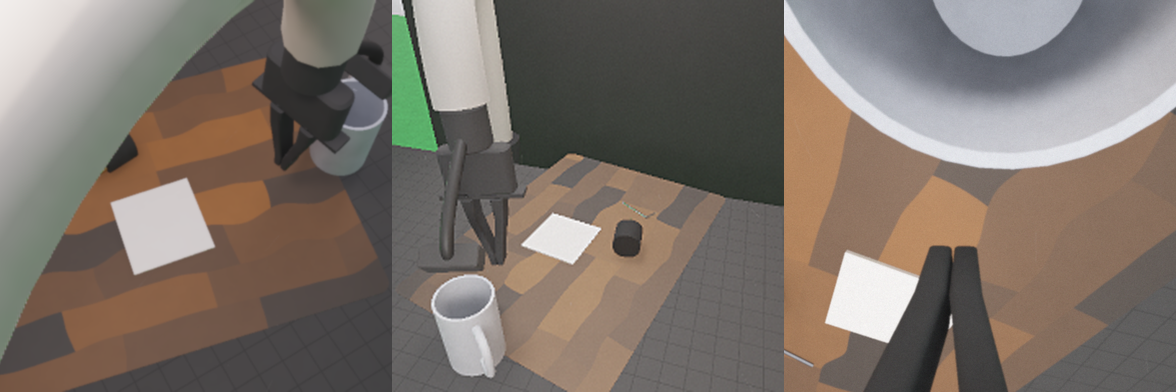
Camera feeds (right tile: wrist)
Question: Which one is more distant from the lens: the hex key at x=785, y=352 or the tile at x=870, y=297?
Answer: The hex key.

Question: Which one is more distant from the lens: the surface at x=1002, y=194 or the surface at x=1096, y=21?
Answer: The surface at x=1002, y=194.

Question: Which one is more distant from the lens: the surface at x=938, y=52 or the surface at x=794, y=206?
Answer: The surface at x=794, y=206.

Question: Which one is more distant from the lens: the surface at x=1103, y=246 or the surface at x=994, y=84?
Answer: The surface at x=1103, y=246.

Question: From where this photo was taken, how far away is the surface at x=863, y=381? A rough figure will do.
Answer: 32 cm.

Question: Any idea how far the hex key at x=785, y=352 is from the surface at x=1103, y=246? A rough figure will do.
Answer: 31 cm.

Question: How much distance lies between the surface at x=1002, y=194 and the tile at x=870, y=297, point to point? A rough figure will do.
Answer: 14 cm.

